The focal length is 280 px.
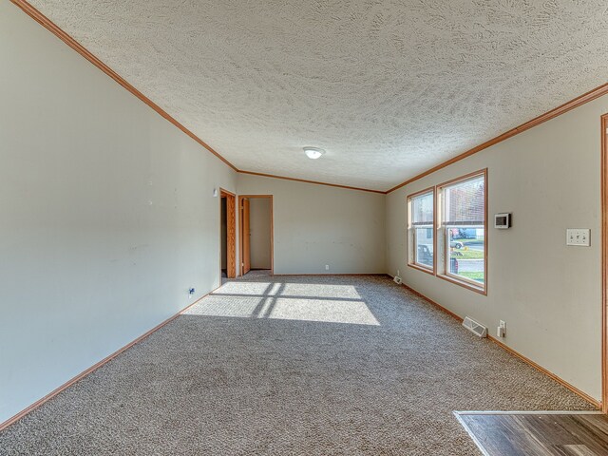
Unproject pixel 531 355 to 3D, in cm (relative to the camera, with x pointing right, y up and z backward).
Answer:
(192, -108, -237)

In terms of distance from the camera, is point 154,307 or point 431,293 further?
point 431,293

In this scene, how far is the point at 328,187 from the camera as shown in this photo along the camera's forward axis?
6781 millimetres

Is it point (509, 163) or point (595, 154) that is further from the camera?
point (509, 163)

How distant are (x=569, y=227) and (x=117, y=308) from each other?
3700 mm

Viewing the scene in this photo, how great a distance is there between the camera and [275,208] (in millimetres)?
6730

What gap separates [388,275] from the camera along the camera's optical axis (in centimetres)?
668

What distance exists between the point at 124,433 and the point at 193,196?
3107mm

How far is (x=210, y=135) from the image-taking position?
158 inches

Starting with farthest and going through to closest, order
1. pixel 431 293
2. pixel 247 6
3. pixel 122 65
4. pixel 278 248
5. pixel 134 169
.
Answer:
pixel 278 248
pixel 431 293
pixel 134 169
pixel 122 65
pixel 247 6

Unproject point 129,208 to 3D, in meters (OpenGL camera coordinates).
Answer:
(-1.68, 0.19, -2.71)

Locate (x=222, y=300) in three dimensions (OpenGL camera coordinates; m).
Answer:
(-1.29, -1.15, -4.47)

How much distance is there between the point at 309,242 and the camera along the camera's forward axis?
677 centimetres

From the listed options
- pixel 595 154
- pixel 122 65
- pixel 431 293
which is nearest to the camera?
pixel 595 154

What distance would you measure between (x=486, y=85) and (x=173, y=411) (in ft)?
9.76

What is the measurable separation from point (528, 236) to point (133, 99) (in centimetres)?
387

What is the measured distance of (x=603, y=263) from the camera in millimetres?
1796

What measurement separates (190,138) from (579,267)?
439cm

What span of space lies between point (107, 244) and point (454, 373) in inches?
120

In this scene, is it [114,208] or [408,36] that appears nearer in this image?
[408,36]

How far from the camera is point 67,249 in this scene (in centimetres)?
203

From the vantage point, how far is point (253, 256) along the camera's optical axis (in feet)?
25.9

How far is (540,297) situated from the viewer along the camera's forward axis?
2295 millimetres
